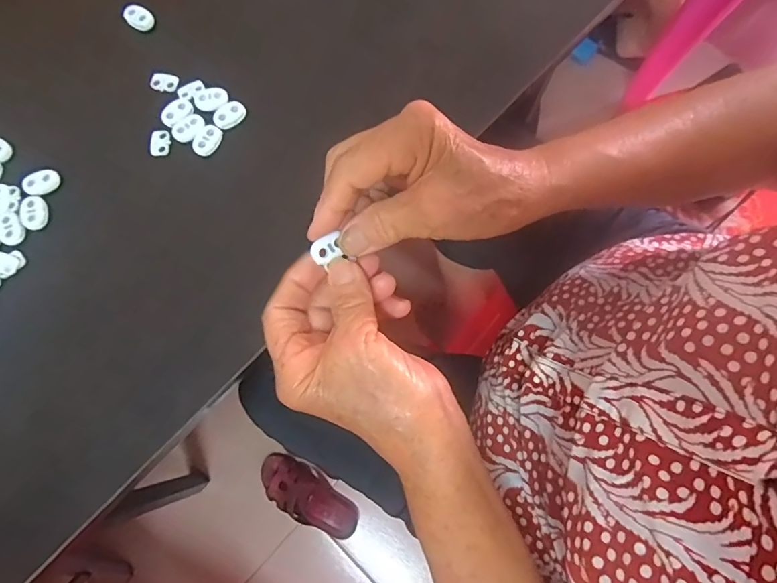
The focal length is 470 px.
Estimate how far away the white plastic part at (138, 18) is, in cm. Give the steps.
Edge pixels: (123, 10), (154, 26)
Actual span ≈ 2.6 cm
Apparent span = sqrt((154 - 123)^2 + (26 - 10)^2) = 35 px
Depth = focal length * actual span / apparent span = 470 * 2.6 / 35 = 34.9 cm
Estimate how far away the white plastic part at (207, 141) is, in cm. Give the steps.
Edge pixels: (216, 126), (197, 155)
Actual span ≈ 2.3 cm
Apparent span = sqrt((216 - 197)^2 + (155 - 126)^2) = 35 px
Depth = focal length * actual span / apparent span = 470 * 2.3 / 35 = 30.9 cm
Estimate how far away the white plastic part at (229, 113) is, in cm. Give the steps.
Edge pixels: (214, 124), (244, 106)
Actual span ≈ 2.4 cm
Apparent span = sqrt((244 - 214)^2 + (124 - 106)^2) = 35 px
Depth = focal length * actual span / apparent span = 470 * 2.4 / 35 = 32.2 cm
